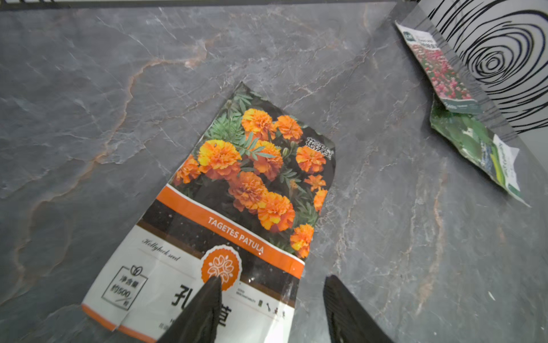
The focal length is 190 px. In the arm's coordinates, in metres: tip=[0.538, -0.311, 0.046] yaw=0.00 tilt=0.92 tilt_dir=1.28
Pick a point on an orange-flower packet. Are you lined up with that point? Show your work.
Orange-flower packet: at (252, 178)
Going straight down, the gripper lands at: (253, 276)
Gap right in the picture ≈ -0.003 m
Gap up in the picture ≈ 0.064 m
Picture right, in the arm's axes = (cos(yaw), sin(yaw)) = (cos(0.00), sin(0.00)) = (1.000, 0.000)
Picture up, in the arm's axes = (-sin(yaw), cos(yaw)) = (0.000, 1.000)
Move = gap right * picture right + gap up * picture up = -0.003 * (1.000, 0.000) + 0.064 * (0.000, 1.000) = (-0.003, 0.064) m
New position = tip + move = (0.538, -0.311) + (-0.003, 0.064) = (0.535, -0.247) m
Length of the move = sqrt((-0.003)^2 + 0.064^2) = 0.064 m
Lined up (within 0.02 m)? 0.064 >= 0.02, so no
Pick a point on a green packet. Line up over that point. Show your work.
Green packet: at (474, 145)
Going straight down, the gripper lands at: (253, 276)
Gap right in the picture ≈ 0.326 m
Gap up in the picture ≈ 0.153 m
Picture right, in the arm's axes = (cos(yaw), sin(yaw)) = (cos(0.00), sin(0.00)) = (1.000, 0.000)
Picture up, in the arm's axes = (-sin(yaw), cos(yaw)) = (0.000, 1.000)
Move = gap right * picture right + gap up * picture up = 0.326 * (1.000, 0.000) + 0.153 * (0.000, 1.000) = (0.326, 0.153) m
New position = tip + move = (0.538, -0.311) + (0.326, 0.153) = (0.864, -0.158) m
Length of the move = sqrt(0.326^2 + 0.153^2) = 0.360 m
Lined up to begin with (within 0.02 m)? 0.360 >= 0.02, so no
